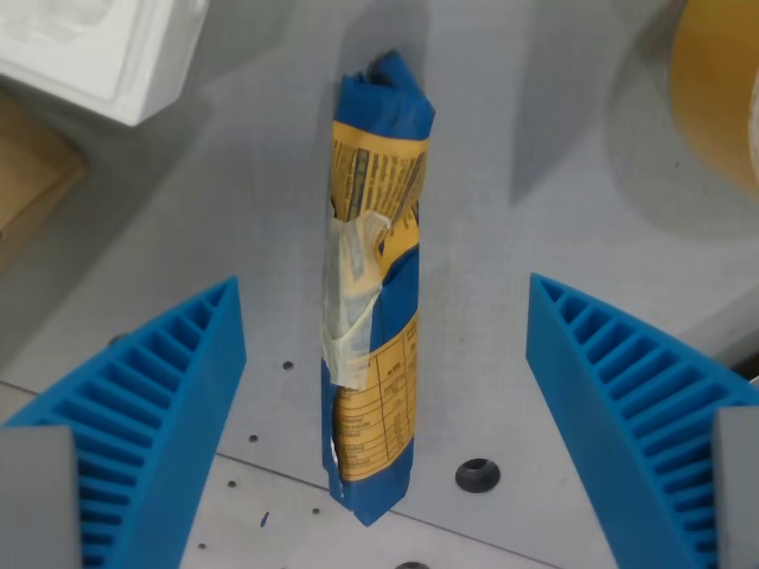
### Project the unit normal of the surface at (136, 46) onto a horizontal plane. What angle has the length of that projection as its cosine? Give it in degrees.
64 deg

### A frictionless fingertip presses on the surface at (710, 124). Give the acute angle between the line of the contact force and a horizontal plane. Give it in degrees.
0 deg

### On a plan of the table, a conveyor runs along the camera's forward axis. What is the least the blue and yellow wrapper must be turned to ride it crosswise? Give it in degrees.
89 deg

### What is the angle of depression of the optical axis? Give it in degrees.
63 deg

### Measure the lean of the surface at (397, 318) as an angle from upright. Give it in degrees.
35 deg

